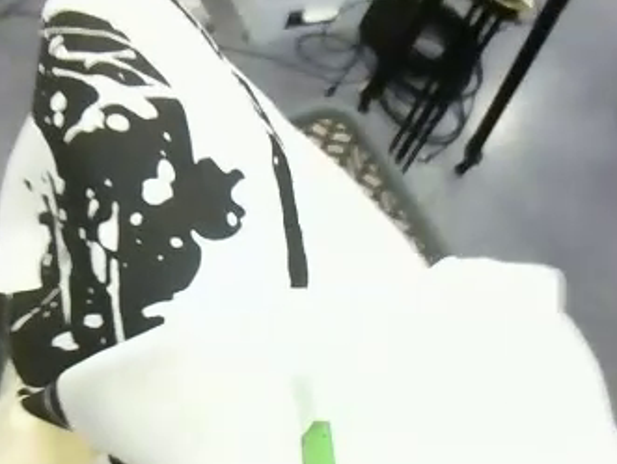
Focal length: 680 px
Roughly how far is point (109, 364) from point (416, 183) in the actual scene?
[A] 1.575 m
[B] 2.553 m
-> A
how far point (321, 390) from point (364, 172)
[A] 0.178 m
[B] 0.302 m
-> B
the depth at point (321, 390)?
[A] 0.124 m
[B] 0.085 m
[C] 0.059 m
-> A
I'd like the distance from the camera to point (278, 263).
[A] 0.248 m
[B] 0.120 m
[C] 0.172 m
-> B
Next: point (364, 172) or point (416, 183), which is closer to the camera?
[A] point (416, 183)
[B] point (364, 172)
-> B
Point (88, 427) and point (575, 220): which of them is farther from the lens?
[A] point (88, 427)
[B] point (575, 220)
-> B
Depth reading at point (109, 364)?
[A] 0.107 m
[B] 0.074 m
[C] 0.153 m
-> A
